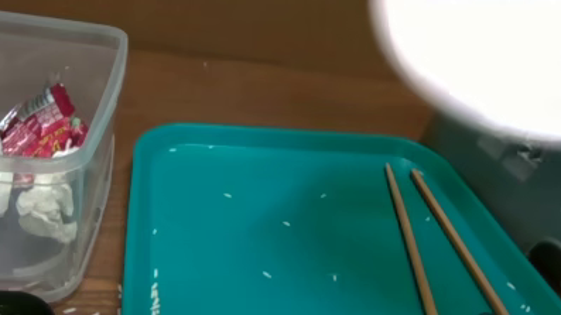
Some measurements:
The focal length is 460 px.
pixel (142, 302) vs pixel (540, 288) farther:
pixel (540, 288)
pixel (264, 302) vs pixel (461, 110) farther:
pixel (264, 302)
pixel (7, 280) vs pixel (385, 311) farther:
pixel (385, 311)
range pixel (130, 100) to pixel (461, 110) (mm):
340
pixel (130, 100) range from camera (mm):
471
